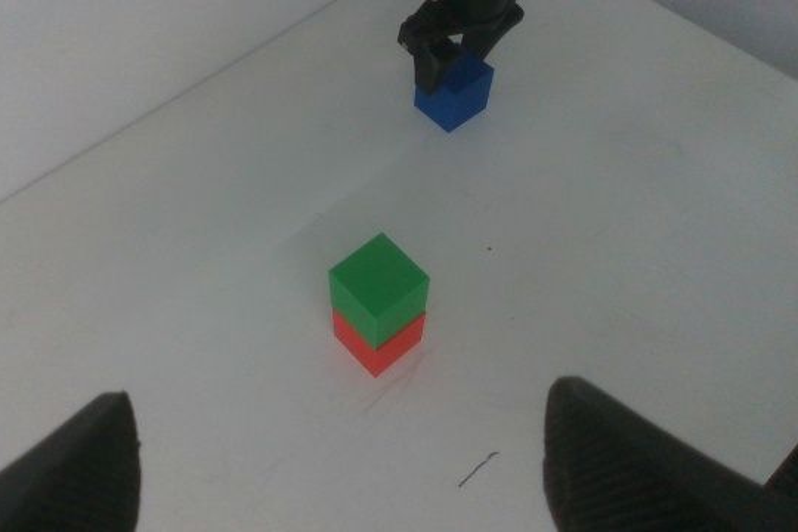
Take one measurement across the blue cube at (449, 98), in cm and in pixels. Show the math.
Actual size ≈ 7.5 cm
Endpoints: (427, 116), (491, 68)
Size in pixels = √((491 - 427)² + (116 - 68)²) = 80 px
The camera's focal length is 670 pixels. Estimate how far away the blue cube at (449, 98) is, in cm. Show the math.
Depth = focal length × actual size / size in pixels = 670 × 7.5 / 80 = 62.8 cm
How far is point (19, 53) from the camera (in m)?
0.56
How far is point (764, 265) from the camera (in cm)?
55.0
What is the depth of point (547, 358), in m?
0.52
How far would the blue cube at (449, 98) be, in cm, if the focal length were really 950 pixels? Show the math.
Depth = focal length × actual size / size in pixels = 950 × 7.5 / 80 = 89.1 cm
